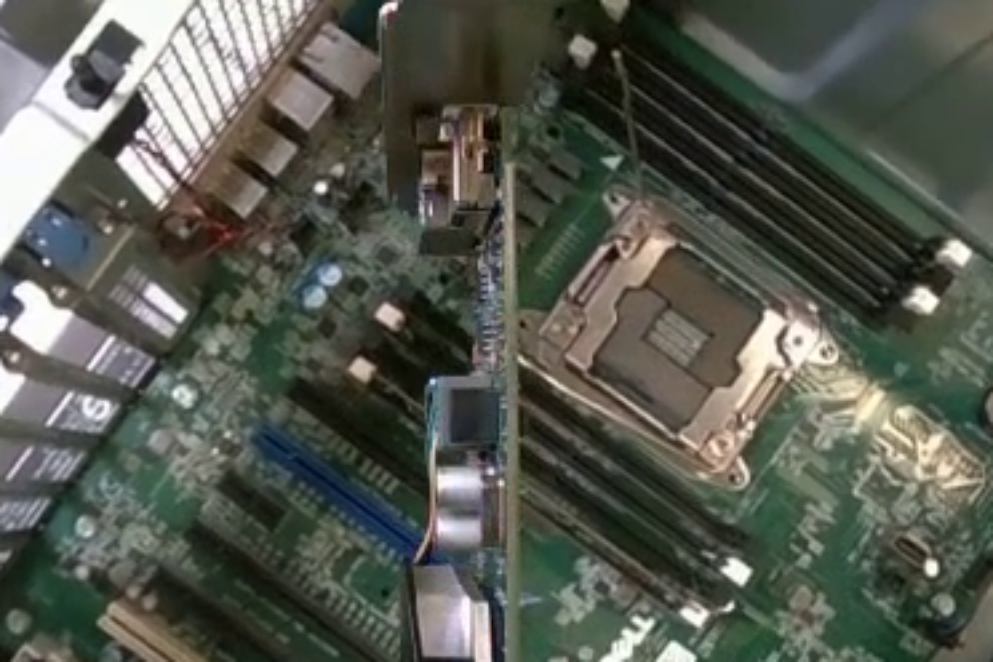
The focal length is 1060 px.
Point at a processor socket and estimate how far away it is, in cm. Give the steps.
Position in the image: (668, 343)
Edges: (576, 275), (770, 404)
Size in pixels = sqrt((770 - 576)**2 + (404 - 275)**2) = 233 px
True size ~ 8.2 cm
Distance from the camera = focal length * true size / size in pixels = 1060 * 8.2 / 233 = 37.3 cm
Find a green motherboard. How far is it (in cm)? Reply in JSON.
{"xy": [249, 511], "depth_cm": 36.6}
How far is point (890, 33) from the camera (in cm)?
31.4
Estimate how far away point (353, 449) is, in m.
0.372
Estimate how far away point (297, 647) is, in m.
0.372
